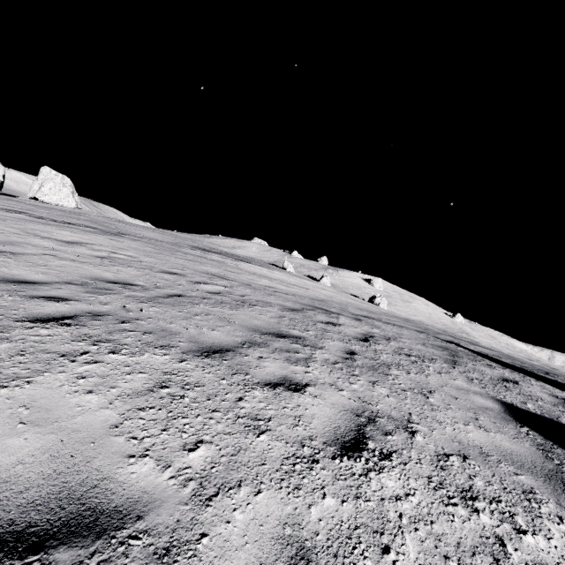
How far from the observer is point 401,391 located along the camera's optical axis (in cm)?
422

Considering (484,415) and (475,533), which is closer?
(475,533)

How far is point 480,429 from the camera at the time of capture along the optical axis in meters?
3.65

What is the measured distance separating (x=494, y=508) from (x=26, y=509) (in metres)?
3.35

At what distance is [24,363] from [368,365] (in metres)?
4.67

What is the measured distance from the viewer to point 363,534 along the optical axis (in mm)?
1886

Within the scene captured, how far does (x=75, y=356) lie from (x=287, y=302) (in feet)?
20.4

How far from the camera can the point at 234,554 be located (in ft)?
5.27

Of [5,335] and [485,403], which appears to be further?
[485,403]

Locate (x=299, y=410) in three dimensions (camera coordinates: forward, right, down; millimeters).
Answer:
(3027, 184, 1376)

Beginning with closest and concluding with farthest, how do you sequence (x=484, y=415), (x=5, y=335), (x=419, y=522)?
(x=419, y=522) → (x=5, y=335) → (x=484, y=415)

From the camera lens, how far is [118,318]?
4.39 meters

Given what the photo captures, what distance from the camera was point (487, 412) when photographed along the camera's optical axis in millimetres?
4250

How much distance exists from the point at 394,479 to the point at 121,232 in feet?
58.9

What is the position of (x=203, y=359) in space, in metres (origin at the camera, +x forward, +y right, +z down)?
(3.63, -1.02, 0.99)

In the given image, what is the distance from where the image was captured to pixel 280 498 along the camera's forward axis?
6.57 feet

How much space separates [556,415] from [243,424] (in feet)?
18.7

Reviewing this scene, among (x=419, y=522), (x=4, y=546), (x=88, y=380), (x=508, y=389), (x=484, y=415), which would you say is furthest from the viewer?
(x=508, y=389)

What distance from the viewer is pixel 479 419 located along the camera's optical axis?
3.94 metres

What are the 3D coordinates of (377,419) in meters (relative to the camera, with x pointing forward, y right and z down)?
(3.24, 1.09, 1.58)

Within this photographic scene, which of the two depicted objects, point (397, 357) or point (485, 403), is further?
point (397, 357)

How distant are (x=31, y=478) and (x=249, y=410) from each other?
1649mm

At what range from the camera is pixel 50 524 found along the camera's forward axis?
1549 mm
